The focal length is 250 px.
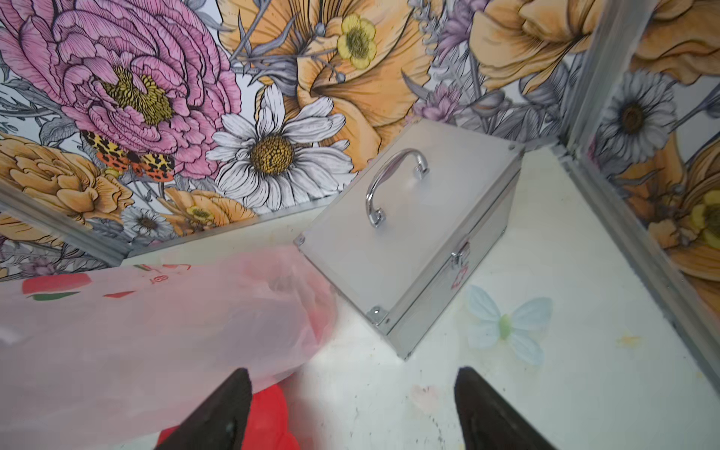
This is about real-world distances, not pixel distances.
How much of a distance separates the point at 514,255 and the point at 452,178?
184 mm

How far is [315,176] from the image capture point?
1.860 ft

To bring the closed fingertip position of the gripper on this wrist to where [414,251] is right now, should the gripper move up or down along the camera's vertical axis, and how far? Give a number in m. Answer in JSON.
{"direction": "up", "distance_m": 0.037}

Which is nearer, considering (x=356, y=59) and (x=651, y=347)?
(x=651, y=347)

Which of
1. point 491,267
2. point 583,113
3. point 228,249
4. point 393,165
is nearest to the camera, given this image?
point 393,165

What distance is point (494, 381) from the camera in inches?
12.20

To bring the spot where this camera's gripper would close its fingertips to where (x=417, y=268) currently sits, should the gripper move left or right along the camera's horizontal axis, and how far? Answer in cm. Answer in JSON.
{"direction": "right", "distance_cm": 6.3}

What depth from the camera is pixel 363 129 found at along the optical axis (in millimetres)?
481

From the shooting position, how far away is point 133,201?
24.60 inches

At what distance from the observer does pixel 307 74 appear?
0.407 metres

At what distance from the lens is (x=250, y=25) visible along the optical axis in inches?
14.18

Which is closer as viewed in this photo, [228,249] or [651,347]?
[651,347]

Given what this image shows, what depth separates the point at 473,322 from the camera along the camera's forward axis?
1.158 feet

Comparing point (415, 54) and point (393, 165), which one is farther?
point (415, 54)

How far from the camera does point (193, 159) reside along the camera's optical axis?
529 millimetres

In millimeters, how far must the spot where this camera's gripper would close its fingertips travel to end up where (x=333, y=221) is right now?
234

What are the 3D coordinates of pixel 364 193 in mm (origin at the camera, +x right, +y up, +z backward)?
(15, 53, -325)

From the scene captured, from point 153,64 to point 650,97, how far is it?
0.727 meters

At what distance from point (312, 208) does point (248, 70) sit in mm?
285

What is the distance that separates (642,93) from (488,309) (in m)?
0.359

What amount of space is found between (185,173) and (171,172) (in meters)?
0.030

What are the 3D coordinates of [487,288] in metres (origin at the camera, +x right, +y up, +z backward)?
(0.197, -0.070, -0.371)

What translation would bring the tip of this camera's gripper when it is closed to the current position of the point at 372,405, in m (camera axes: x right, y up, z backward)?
(0.027, -0.159, -0.244)

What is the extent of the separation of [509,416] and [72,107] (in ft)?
2.322

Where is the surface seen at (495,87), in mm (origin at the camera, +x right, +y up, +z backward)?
(241, 238, -427)

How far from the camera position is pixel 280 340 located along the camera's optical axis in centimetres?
30.7

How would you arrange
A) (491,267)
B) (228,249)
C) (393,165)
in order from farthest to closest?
1. (228,249)
2. (491,267)
3. (393,165)
